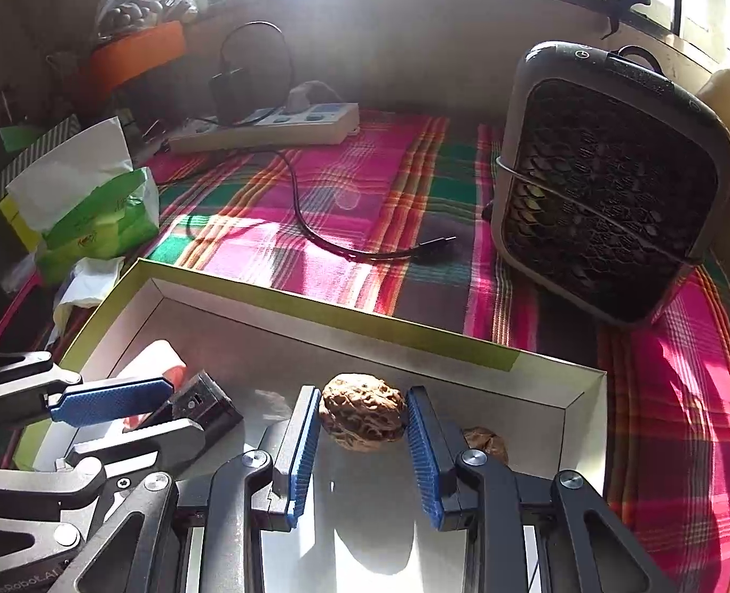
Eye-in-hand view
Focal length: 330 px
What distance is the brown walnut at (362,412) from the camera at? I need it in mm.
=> 103 millimeters.
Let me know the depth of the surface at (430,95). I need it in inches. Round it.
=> 15 inches.
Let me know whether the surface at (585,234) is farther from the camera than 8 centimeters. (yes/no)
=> Yes.
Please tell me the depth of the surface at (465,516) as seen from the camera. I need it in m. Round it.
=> 0.06 meters.
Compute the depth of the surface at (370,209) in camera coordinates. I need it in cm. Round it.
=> 23 centimeters.
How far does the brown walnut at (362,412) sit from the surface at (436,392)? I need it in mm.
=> 45 millimeters.
